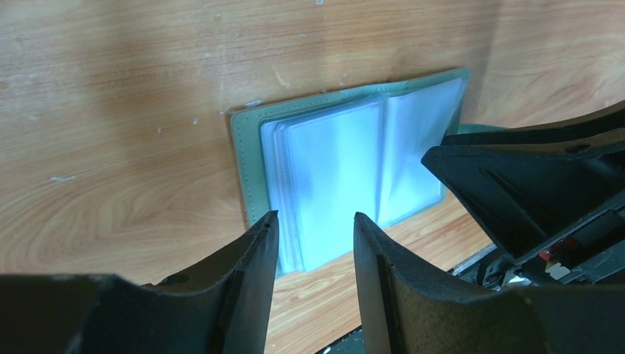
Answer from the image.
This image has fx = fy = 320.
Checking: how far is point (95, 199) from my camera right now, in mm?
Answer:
roughly 126 millimetres
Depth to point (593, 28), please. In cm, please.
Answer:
roughly 28.0 centimetres
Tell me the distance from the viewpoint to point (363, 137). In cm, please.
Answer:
roughly 17.3 centimetres
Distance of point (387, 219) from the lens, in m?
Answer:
roughly 0.219 metres
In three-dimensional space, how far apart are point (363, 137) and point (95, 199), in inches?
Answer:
roughly 5.0 inches
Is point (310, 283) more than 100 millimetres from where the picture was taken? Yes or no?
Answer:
yes
